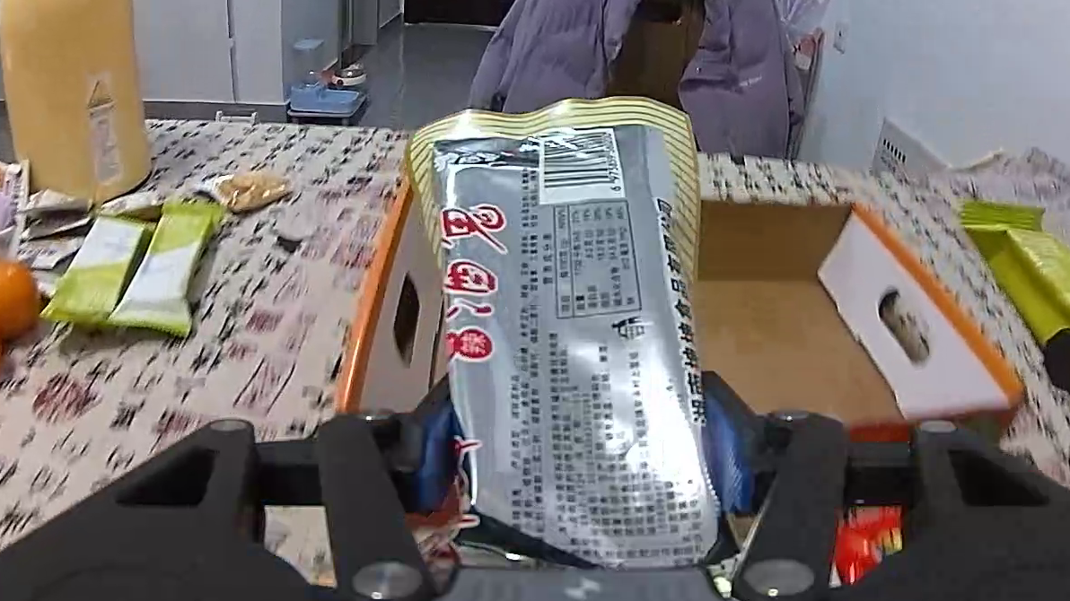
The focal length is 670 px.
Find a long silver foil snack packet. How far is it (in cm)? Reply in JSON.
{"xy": [614, 345], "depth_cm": 12.9}
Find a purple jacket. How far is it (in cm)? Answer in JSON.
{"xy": [554, 50], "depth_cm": 119.6}
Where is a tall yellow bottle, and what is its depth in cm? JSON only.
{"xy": [65, 5], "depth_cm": 40.5}
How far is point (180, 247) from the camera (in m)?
0.415
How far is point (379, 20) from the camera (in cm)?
415.7
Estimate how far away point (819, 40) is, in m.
2.053
